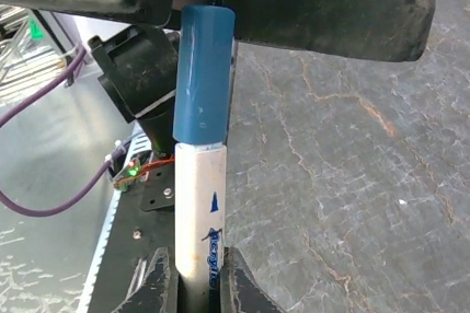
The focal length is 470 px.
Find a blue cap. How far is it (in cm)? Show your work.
Position in the image: (205, 48)
Edge pixels: (199, 145), (209, 5)
Size in pixels = sqrt((209 - 199)^2 + (145 - 5)^2) = 140 px
True size: about 3.0 cm
Distance = focal length * true size / size in pixels = 470 * 3.0 / 140 = 10.1 cm
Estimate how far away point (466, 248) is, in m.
0.327
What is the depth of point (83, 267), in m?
0.473
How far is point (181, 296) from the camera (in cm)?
10.2
